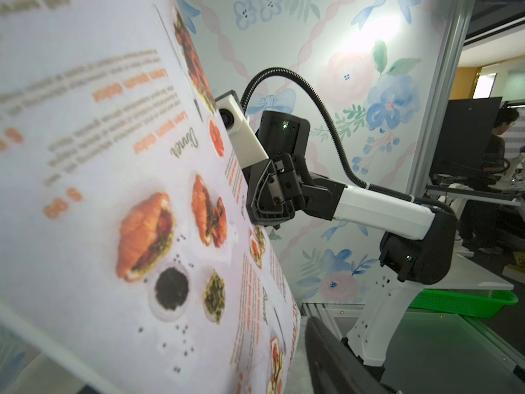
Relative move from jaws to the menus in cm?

Left by 2.7 centimeters / up by 6.2 centimeters / forward by 0.1 centimeters

